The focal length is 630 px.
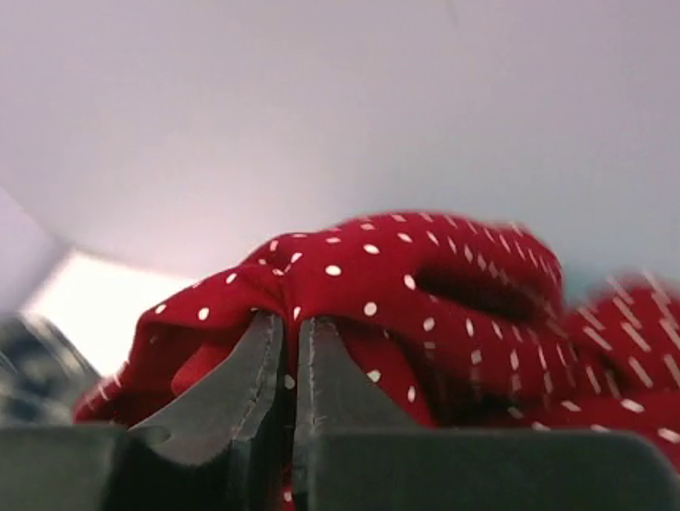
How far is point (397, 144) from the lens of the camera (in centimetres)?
44.3

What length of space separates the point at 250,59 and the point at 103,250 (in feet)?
1.663

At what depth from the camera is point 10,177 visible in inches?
31.17

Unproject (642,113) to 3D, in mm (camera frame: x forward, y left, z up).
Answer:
(322, -155, 73)

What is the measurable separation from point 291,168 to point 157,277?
0.319 metres

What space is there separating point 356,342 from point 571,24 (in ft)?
0.772

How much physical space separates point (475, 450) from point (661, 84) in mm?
322

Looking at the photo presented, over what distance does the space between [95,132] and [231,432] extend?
600 millimetres

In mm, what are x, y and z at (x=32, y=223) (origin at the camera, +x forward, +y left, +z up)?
(832, 419, 43)

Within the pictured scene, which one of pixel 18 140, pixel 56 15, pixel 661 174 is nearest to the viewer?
pixel 661 174

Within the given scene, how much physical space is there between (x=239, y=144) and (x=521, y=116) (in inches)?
10.04

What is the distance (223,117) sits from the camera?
0.513 m

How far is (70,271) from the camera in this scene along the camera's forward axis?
0.844 metres

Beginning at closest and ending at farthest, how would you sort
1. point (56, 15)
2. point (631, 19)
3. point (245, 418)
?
point (245, 418)
point (631, 19)
point (56, 15)

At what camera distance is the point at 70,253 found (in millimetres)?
888

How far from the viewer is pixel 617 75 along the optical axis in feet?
1.021

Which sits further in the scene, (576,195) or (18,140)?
(18,140)

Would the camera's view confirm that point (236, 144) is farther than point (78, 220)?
No

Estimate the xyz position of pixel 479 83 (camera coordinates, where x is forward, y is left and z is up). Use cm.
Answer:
(36.0, -8.0, 9.9)

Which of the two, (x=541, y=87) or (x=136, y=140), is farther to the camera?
(x=136, y=140)

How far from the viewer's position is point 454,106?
38.6 centimetres

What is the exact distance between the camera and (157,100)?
531 millimetres

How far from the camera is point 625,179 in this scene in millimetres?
365
